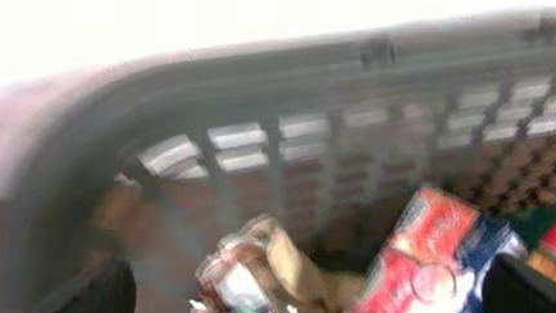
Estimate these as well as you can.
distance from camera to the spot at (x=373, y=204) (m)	0.331
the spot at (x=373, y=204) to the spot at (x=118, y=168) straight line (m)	0.200
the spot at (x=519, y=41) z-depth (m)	0.216
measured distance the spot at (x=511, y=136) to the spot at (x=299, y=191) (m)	0.157
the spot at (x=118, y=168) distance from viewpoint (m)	0.206
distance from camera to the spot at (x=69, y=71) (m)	0.317
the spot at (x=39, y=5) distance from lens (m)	0.267
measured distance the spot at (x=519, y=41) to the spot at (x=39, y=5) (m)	0.288
